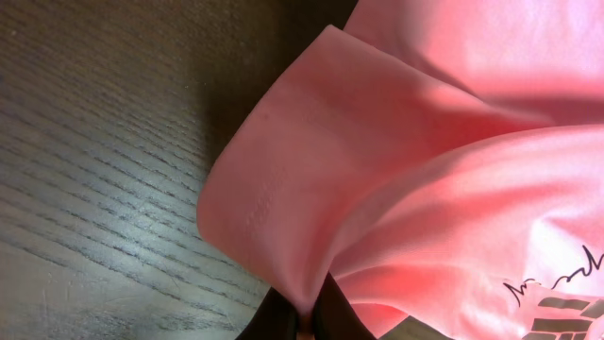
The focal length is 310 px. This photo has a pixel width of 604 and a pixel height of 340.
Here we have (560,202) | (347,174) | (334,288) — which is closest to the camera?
(334,288)

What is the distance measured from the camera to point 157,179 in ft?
0.444

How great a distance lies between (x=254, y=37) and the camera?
13.4cm

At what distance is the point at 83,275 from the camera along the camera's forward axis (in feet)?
0.445

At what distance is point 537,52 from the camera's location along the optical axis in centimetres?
15.2

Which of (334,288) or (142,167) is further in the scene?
(142,167)

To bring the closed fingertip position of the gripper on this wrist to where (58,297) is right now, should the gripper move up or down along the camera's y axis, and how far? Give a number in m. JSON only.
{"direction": "down", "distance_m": 0.023}

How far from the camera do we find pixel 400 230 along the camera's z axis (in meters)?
0.130

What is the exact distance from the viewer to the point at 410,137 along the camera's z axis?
0.441 ft

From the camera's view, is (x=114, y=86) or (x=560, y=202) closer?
(x=114, y=86)

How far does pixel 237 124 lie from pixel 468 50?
0.372 ft

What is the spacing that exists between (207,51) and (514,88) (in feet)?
0.491

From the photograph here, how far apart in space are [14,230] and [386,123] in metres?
0.161

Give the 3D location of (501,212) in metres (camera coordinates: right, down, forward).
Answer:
(0.099, 0.021, 0.152)

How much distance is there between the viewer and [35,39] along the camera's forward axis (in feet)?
0.379

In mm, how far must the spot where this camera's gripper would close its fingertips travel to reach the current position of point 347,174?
42

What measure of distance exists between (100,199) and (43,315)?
5.9 centimetres

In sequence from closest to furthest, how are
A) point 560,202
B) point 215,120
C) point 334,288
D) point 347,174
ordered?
point 334,288
point 347,174
point 215,120
point 560,202

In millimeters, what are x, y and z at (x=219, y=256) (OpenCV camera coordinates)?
(-41, 42, 149)

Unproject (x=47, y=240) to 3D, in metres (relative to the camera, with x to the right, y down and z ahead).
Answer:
(-0.110, 0.030, 0.130)

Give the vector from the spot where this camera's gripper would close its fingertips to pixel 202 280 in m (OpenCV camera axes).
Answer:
(-0.049, 0.020, 0.054)

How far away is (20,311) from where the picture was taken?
0.434 ft

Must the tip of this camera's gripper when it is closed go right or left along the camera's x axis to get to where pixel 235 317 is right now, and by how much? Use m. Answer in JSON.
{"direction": "left", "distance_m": 0.034}

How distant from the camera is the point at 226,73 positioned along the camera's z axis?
0.134 m

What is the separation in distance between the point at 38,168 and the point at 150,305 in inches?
3.04

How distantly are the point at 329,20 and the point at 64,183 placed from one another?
0.135 metres

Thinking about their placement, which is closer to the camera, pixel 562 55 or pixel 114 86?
pixel 114 86
